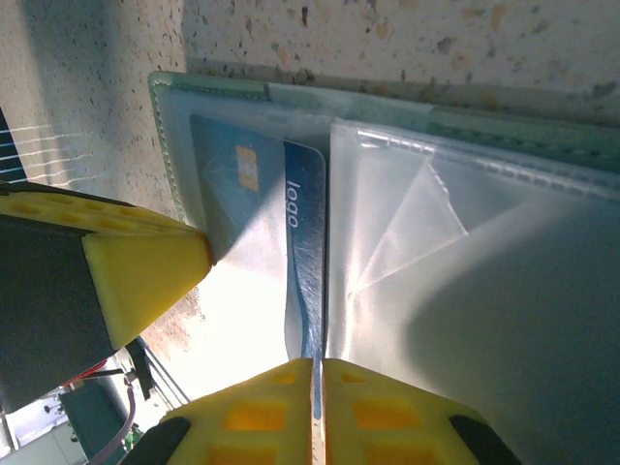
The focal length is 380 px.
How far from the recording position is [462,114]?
0.200 ft

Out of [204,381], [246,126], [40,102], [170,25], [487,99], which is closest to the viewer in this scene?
[487,99]

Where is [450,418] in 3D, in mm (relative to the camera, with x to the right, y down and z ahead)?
(23, 30, 62)

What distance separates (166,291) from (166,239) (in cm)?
1.6

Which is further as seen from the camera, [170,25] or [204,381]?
[204,381]

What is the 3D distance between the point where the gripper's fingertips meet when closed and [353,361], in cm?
1.1

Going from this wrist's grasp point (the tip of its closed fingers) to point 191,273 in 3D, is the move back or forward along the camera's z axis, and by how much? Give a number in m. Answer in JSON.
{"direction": "forward", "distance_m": 0.032}

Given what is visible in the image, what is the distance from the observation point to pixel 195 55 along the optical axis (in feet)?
0.374

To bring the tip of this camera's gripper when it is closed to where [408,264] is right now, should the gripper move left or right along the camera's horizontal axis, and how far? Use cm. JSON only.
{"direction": "right", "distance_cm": 1.8}

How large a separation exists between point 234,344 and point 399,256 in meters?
0.113

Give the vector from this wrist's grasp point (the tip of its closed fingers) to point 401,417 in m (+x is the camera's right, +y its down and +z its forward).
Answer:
(0.015, -0.001, -0.023)

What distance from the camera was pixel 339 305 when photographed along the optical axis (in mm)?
93

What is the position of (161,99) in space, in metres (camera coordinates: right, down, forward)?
(-0.052, -0.047, 0.130)

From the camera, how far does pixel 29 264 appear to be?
9.6cm

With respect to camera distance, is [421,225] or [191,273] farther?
[191,273]

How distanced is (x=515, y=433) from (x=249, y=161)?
0.085 metres

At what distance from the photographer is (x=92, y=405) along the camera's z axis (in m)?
0.655

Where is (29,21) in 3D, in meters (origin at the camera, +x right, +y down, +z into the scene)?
(-0.178, -0.136, 0.238)

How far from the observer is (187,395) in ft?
0.883

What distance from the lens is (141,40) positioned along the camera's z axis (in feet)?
0.445

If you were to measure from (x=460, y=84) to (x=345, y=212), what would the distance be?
33 mm

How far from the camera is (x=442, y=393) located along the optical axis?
80mm

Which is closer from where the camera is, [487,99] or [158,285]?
[487,99]

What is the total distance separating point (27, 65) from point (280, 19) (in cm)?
29.9

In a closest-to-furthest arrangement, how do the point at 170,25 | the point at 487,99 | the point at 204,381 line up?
the point at 487,99 → the point at 170,25 → the point at 204,381

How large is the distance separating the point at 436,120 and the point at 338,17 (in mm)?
30

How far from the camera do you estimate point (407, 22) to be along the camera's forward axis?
0.209 ft
